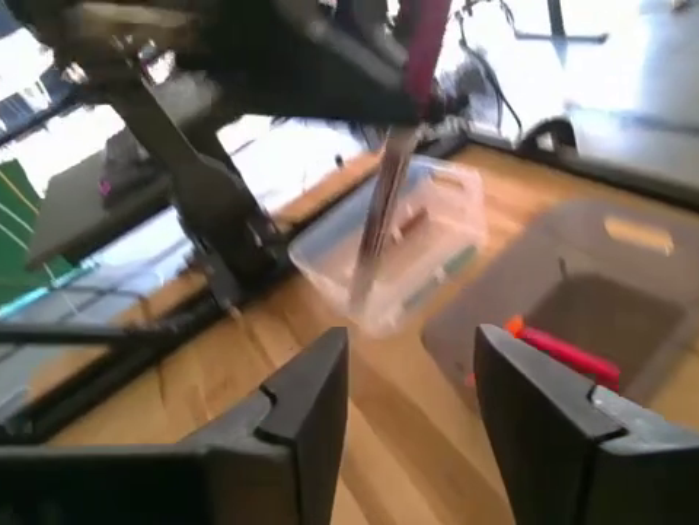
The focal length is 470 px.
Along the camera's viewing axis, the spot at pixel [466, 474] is 34.9 cm out.
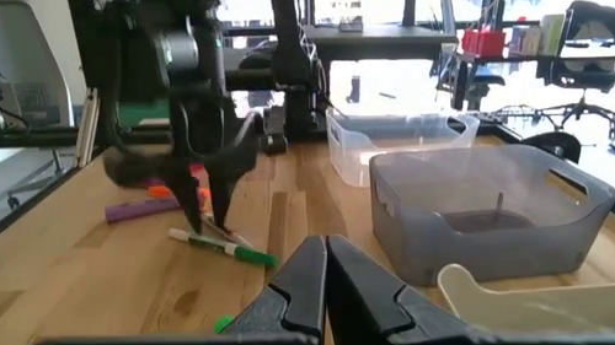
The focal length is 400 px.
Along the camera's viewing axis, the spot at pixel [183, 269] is 38.6 cm out.
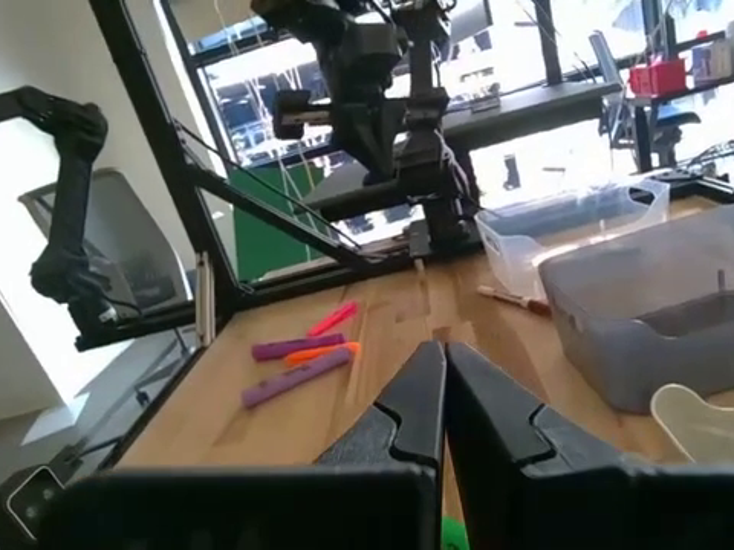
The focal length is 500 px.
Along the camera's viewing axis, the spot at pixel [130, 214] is 221.9 cm out.
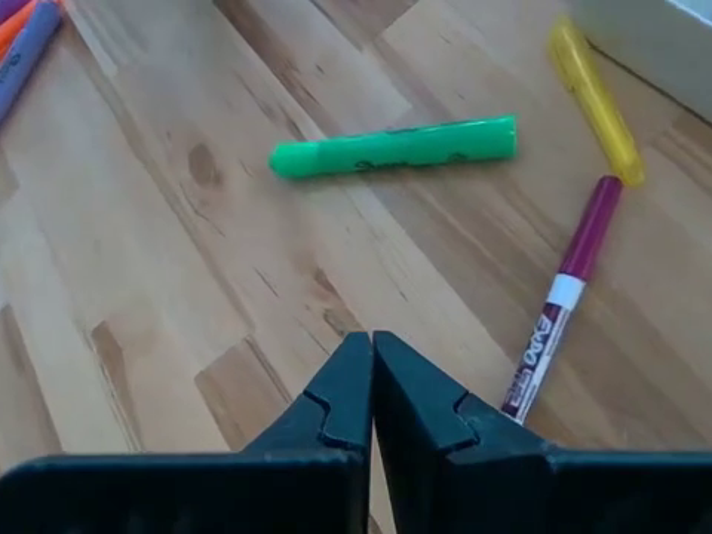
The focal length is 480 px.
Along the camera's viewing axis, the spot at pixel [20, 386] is 27.5 cm out.
